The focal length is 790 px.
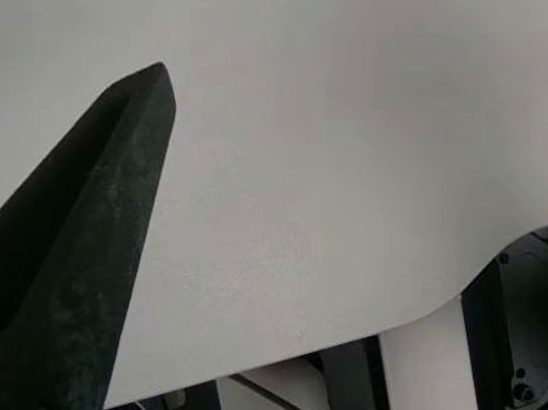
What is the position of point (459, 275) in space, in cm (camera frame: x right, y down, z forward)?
(7.3, 2.8, 30.4)

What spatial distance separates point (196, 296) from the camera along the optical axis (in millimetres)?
283

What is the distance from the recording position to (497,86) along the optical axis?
0.295m

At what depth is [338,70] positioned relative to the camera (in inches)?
11.04

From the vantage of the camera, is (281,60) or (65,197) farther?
(281,60)

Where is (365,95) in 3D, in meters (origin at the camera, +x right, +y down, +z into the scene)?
(0.034, -0.040, 0.284)

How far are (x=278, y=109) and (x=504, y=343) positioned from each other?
0.235m

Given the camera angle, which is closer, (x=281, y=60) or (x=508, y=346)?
(x=281, y=60)

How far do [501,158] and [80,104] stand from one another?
15.6 centimetres

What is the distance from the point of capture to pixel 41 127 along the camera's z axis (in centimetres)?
26.3

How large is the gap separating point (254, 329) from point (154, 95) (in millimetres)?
184

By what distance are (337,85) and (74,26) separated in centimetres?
9.0

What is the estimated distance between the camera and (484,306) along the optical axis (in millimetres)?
430

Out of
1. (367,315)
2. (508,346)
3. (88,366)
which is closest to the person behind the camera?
(88,366)

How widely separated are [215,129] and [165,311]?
0.211ft

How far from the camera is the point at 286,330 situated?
292mm

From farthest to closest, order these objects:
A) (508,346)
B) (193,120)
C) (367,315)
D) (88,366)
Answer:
(508,346)
(367,315)
(193,120)
(88,366)

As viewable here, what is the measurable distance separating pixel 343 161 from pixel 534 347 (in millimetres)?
226

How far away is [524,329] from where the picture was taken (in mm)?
442

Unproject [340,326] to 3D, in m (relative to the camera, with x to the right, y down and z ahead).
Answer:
(0.026, 0.045, 0.297)

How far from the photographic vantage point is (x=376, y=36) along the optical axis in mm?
281

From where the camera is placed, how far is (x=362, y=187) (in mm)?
290

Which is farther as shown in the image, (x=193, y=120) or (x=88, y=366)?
(x=193, y=120)
